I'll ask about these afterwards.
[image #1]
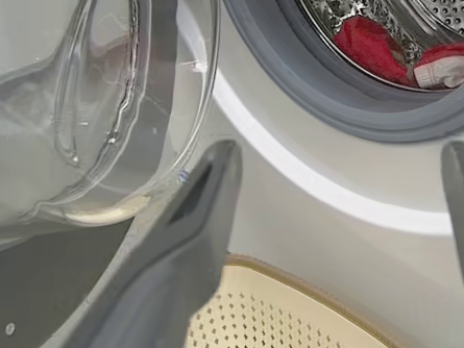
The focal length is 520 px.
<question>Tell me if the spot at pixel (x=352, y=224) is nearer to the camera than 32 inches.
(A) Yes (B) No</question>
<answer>(A) Yes</answer>
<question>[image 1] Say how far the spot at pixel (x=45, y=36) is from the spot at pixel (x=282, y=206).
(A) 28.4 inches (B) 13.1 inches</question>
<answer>(B) 13.1 inches</answer>
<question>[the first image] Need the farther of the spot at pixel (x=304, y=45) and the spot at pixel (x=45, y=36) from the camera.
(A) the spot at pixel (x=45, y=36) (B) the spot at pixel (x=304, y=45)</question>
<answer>(B) the spot at pixel (x=304, y=45)</answer>
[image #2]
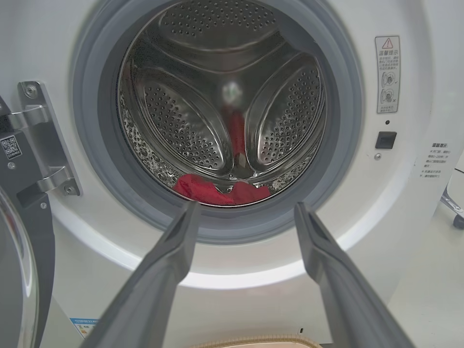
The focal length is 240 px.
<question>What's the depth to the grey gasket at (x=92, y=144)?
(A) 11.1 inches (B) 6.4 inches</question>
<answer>(A) 11.1 inches</answer>
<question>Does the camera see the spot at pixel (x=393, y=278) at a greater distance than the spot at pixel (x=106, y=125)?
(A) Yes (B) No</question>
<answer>(A) Yes</answer>
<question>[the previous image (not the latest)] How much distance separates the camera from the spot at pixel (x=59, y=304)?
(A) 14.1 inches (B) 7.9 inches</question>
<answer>(A) 14.1 inches</answer>
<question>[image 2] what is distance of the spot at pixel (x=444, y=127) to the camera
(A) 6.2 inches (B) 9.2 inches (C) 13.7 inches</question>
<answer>(B) 9.2 inches</answer>
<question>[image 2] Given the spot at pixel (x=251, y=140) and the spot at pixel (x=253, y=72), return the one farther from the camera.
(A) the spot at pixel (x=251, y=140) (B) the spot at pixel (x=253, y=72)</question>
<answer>(A) the spot at pixel (x=251, y=140)</answer>
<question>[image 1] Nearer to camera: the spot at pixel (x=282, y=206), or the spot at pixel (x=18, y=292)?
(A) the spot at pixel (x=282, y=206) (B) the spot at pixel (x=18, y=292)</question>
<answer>(B) the spot at pixel (x=18, y=292)</answer>
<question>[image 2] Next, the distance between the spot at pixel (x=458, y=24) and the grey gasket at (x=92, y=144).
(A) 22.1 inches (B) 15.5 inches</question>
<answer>(B) 15.5 inches</answer>
